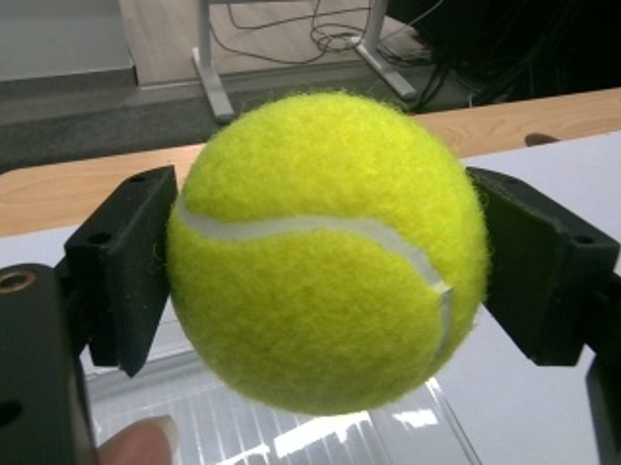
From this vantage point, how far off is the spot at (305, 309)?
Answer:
about 0.075 meters
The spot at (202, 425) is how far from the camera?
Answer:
about 0.217 meters
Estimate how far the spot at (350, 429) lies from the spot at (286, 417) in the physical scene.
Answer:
about 0.035 meters
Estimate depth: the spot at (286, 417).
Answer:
about 0.226 meters
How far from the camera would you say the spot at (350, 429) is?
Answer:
about 0.226 meters
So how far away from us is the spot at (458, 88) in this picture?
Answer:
about 1.913 meters
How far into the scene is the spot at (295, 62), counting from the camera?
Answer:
about 1.935 meters
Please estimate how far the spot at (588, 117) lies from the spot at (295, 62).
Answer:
about 1.589 meters
